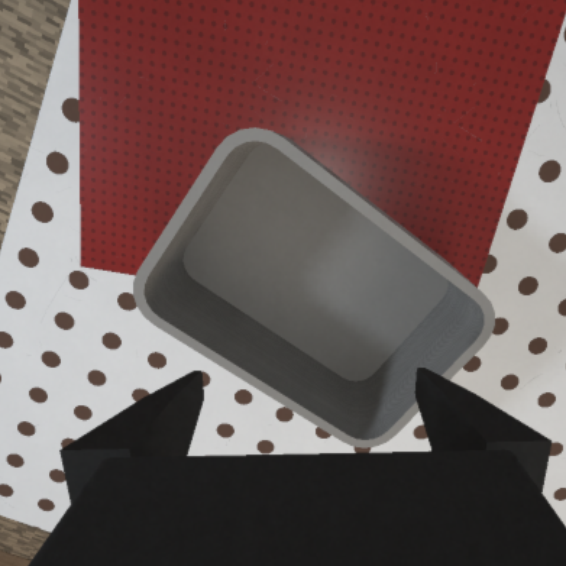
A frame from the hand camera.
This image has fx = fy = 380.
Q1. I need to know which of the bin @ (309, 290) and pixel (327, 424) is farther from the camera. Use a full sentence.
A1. Between pixel (327, 424) and the bin @ (309, 290), the one that lies farther from the camera is the bin @ (309, 290).

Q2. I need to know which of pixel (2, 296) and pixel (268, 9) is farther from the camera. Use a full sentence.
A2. Between pixel (268, 9) and pixel (2, 296), the one that lies farther from the camera is pixel (2, 296).

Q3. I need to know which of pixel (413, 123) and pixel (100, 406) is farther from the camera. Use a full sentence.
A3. Between pixel (100, 406) and pixel (413, 123), the one that lies farther from the camera is pixel (100, 406).

